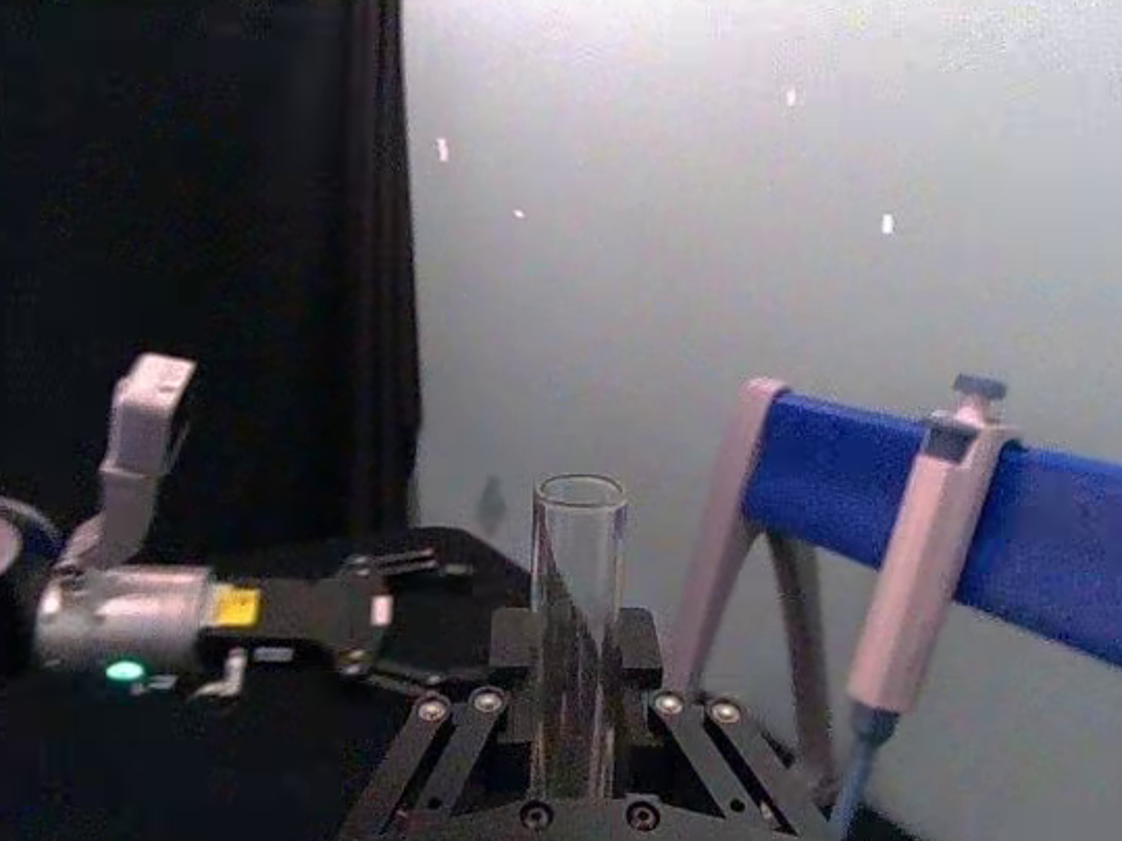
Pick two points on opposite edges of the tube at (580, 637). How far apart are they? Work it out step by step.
Real size ≈ 1.3 cm
Opposite edges: (538, 636), (615, 638)
Size in the image = √((615 - 538)² + (638 - 636)²) = 77 px
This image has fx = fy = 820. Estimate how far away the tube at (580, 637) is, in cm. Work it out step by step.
Depth = focal length × real size / size in the image = 820 × 1.3 / 77 = 13.8 cm
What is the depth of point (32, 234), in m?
0.900
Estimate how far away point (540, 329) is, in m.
0.822
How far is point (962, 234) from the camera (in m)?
0.445
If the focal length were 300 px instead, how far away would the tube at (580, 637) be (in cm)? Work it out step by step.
Depth = focal length × real size / size in the image = 300 × 1.3 / 77 = 5.1 cm
